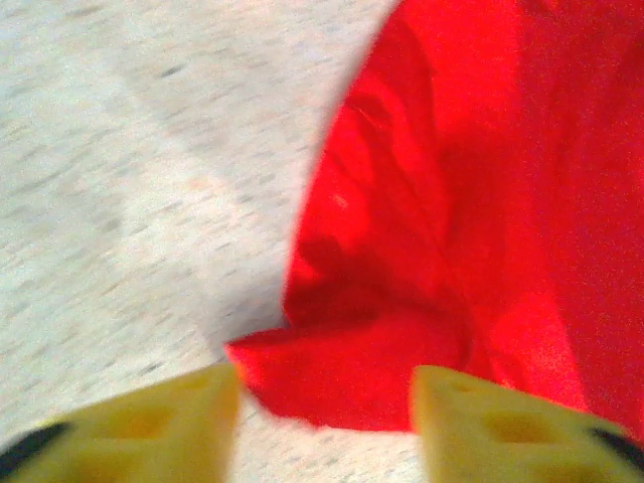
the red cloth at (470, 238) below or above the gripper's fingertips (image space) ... above
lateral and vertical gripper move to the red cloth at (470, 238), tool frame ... right by 8 cm and down by 3 cm
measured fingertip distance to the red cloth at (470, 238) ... 16 cm
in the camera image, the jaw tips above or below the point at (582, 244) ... below
